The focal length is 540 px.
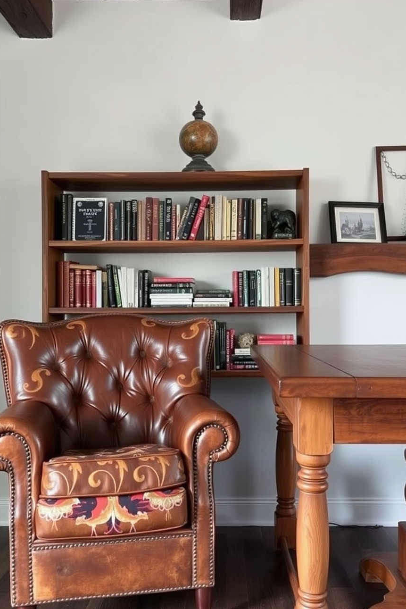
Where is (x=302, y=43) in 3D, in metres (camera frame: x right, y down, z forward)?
(0.49, -1.28, 2.71)

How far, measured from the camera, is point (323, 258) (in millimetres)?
2561

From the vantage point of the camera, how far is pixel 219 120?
8.83 ft

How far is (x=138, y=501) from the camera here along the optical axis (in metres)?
1.56

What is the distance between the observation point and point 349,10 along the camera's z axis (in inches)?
107

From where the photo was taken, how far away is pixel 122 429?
6.74ft

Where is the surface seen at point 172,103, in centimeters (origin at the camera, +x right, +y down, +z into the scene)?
(-15, -99, 270)

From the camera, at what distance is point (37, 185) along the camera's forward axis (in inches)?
107

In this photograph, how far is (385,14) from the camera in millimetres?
2700

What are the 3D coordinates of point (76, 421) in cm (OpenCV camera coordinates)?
(-47, 43, 201)

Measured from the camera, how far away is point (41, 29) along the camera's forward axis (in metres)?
2.65

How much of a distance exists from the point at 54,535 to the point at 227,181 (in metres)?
1.63

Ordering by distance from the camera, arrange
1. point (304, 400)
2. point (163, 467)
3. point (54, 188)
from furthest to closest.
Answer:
1. point (54, 188)
2. point (163, 467)
3. point (304, 400)

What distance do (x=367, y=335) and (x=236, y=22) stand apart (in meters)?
1.66

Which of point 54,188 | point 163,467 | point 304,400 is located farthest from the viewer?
point 54,188

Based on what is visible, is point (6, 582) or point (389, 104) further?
point (389, 104)

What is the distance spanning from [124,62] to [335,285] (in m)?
1.51

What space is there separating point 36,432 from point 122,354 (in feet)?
1.86

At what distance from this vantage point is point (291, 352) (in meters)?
1.95

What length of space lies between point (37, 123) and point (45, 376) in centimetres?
139

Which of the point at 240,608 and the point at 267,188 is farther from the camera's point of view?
the point at 267,188

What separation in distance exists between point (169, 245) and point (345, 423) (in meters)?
1.32

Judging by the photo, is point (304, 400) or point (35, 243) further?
point (35, 243)
